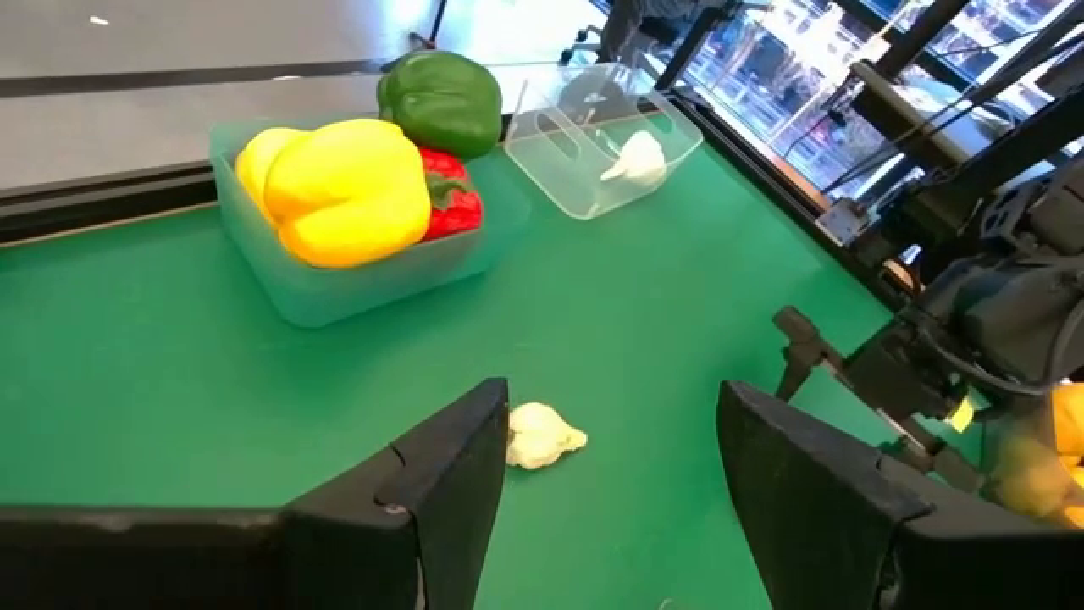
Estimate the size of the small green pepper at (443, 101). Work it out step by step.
Physical span ≈ 8.5 cm
Edges: (381, 83), (501, 118)
Span in pixels = √((501 − 381)² + (118 − 83)²) = 125 px
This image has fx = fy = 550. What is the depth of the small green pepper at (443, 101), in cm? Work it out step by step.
Distance from the camera = focal length × physical span / span in pixels = 550 × 8.5 / 125 = 37.4 cm
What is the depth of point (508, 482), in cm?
34.3
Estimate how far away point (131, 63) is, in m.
1.55
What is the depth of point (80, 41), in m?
1.52
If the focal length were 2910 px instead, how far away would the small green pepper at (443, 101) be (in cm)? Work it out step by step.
Distance from the camera = focal length × physical span / span in pixels = 2910 × 8.5 / 125 = 197.9 cm
